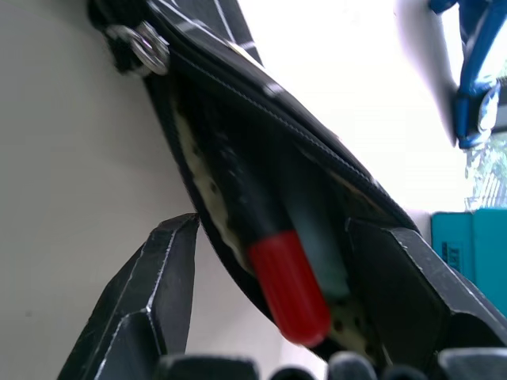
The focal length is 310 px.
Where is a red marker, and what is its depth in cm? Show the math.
Pixel: (287, 284)
Edge pixels: (228, 224), (278, 200)
Size in pixels = sqrt((278 - 228)**2 + (224 - 200)**2) = 55 px
Actual size ~ 1.7 cm
Distance from the camera = focal length * actual size / size in pixels = 310 * 1.7 / 55 = 9.6 cm
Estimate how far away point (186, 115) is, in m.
0.100
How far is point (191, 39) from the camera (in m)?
0.088
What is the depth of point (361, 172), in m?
0.087
